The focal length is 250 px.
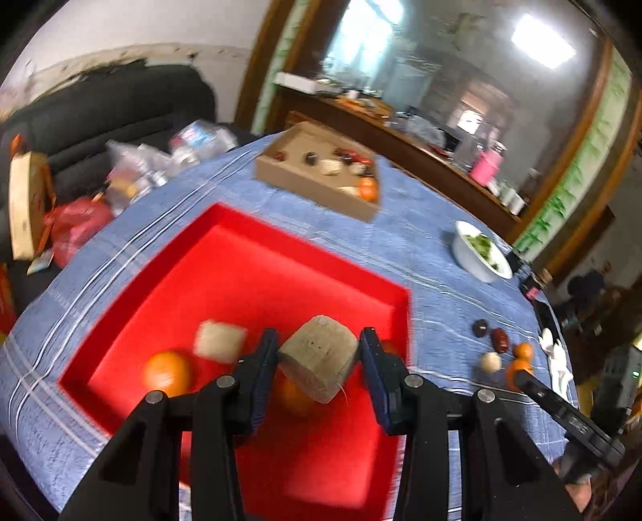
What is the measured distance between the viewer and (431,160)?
76.5 centimetres

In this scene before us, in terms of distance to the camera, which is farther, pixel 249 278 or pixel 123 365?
pixel 249 278

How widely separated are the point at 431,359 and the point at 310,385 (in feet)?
0.643

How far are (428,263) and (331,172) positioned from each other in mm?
242

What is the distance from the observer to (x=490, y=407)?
5.3cm

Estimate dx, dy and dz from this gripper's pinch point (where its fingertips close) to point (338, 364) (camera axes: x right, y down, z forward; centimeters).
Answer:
(0.9, 0.8, -2.6)

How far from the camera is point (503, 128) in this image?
0.676 m

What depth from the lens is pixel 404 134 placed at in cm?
81.8

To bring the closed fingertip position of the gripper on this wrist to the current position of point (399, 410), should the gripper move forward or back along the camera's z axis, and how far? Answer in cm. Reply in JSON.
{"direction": "back", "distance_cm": 6.5}

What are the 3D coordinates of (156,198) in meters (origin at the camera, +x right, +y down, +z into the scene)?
(-0.204, -0.089, 0.251)

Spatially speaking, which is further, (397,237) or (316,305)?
(397,237)

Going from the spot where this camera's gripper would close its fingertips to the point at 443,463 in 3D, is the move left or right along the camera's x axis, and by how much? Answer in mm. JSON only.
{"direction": "right", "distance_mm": 29}

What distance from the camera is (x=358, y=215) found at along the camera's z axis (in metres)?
0.369

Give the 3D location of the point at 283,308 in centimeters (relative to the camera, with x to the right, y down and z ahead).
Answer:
(-3.4, 3.6, 22.6)

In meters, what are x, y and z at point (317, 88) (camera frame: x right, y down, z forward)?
(-0.011, -0.742, 0.811)

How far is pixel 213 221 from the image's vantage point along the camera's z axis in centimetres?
25.4

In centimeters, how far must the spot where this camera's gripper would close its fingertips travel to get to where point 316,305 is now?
11.2

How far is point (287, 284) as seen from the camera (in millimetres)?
246

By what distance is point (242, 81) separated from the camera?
108.4cm

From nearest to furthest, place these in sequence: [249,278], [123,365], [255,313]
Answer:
[123,365], [255,313], [249,278]

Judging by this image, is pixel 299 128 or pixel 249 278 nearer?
pixel 249 278

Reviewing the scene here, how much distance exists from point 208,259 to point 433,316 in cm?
27.4

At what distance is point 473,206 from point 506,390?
2.464 ft

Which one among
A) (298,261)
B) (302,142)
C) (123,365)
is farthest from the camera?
(302,142)

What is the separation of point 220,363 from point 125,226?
183mm

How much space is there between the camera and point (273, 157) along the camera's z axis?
0.405m

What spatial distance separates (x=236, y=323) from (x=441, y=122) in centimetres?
109.9
